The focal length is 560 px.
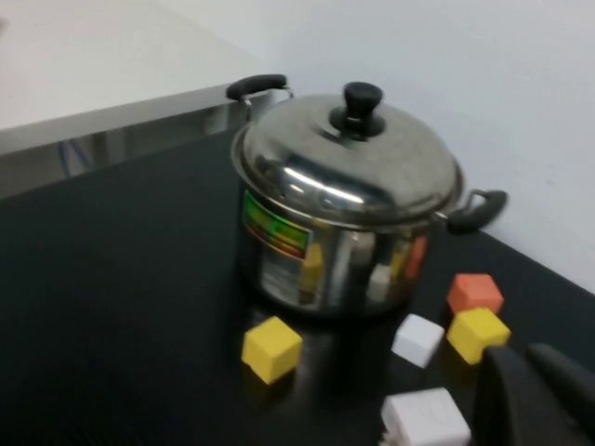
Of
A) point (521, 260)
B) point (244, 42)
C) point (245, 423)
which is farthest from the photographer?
point (244, 42)

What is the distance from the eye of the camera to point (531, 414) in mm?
86

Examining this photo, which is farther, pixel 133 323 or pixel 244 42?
pixel 244 42

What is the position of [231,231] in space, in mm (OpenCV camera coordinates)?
(-59, 2, 559)

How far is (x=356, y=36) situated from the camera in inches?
28.75

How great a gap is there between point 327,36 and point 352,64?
5.6cm

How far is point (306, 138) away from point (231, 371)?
193 mm

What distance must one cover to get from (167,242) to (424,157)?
9.83 inches

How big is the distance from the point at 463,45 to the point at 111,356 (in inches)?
19.12

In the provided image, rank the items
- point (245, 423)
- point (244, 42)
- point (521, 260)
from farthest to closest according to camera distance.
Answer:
point (244, 42) > point (521, 260) > point (245, 423)

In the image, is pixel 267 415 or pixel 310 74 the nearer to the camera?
pixel 267 415

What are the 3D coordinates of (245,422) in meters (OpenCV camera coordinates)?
(-0.031, 0.139, 0.403)

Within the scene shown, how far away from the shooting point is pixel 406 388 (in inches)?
17.81

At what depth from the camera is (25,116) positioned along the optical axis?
24.62 inches

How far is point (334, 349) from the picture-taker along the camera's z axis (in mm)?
471

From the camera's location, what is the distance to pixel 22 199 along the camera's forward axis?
544 mm

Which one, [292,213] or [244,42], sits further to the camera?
[244,42]

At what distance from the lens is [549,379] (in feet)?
0.320

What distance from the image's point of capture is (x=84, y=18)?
87.4cm

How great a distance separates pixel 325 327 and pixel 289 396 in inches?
3.15

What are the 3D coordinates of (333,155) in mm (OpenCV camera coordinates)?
(34, -57, 434)

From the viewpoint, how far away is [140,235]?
1.760 ft

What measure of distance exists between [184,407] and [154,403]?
21mm
